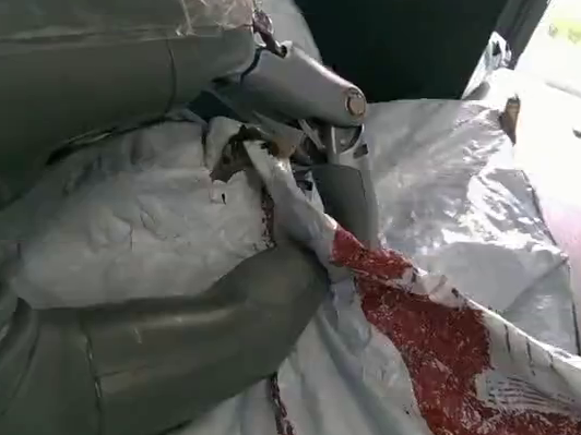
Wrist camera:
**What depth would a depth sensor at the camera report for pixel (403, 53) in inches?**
10.5

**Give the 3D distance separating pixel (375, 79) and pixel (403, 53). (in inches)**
0.9

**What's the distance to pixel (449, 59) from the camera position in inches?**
10.3

